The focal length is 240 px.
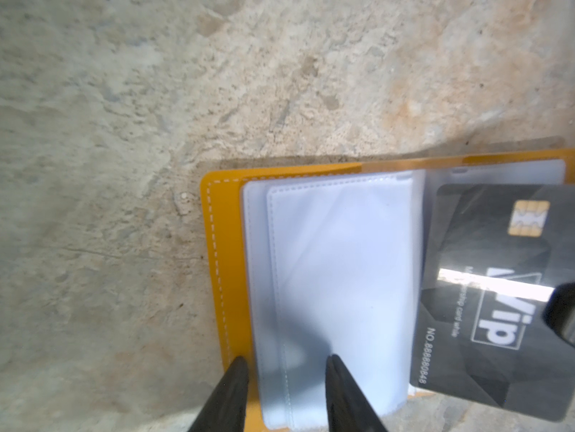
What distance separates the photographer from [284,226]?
0.279 ft

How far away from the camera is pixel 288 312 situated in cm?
9.0

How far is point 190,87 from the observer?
7.7 centimetres

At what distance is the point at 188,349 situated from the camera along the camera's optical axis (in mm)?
88

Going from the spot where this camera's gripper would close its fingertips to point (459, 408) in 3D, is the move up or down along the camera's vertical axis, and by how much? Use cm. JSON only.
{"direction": "down", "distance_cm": 3.8}

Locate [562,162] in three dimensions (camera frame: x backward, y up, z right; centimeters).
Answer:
(-10.0, 2.1, 11.3)

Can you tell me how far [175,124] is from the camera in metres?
0.078

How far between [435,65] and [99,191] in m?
0.123

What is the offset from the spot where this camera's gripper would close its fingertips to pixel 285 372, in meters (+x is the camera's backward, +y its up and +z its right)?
(-0.001, -0.004, -0.001)

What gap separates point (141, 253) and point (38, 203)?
3.1 centimetres

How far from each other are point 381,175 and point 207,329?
0.082 meters

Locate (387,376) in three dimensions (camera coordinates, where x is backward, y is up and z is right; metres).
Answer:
(-0.102, -0.066, 0.044)

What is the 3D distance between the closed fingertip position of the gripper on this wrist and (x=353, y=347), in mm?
27

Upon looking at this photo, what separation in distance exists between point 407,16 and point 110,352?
152mm

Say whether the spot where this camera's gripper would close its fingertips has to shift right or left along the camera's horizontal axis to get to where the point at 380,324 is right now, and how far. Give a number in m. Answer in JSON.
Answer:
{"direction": "right", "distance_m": 0.038}

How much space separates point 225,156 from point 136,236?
39mm

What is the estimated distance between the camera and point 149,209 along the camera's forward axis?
80 mm

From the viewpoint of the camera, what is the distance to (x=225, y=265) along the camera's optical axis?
0.282ft

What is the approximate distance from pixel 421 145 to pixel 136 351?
5.03 inches

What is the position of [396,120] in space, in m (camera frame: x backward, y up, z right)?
(-0.092, 0.033, 0.041)

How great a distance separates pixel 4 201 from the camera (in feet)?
0.235

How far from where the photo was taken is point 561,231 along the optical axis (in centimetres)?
7.5

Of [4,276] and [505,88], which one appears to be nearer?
[4,276]
